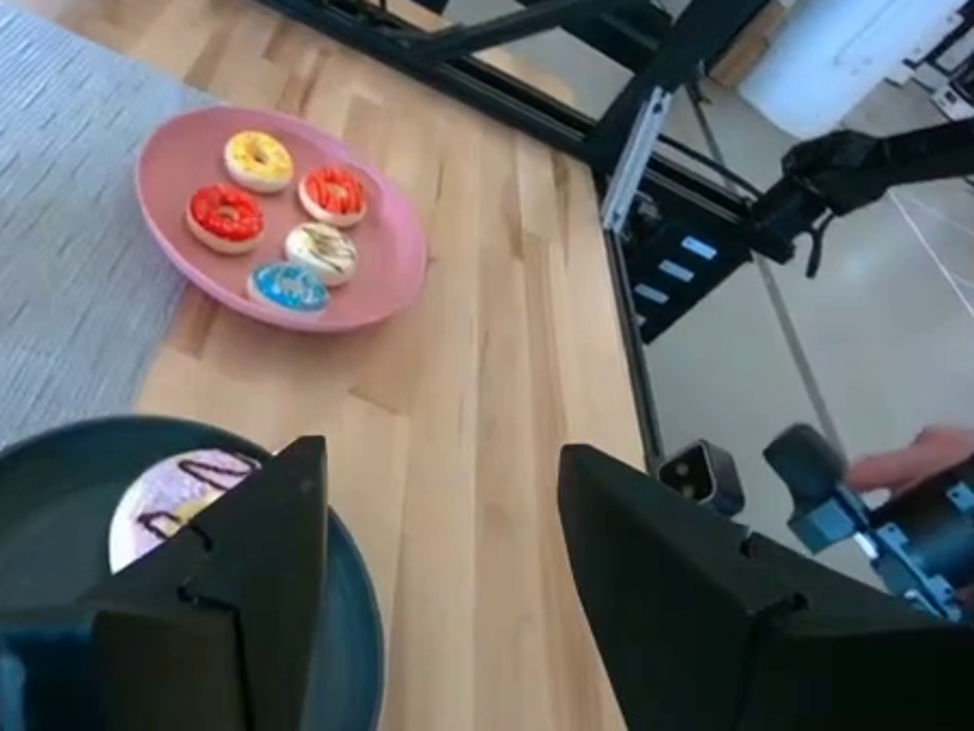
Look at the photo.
- Taking the black plate @ column 3, row 546 as reference, does the pink donut lie to the right or left of it in the picture?
= right
- Up or down: which image direction moves the gripper toward the pink donut?
= down
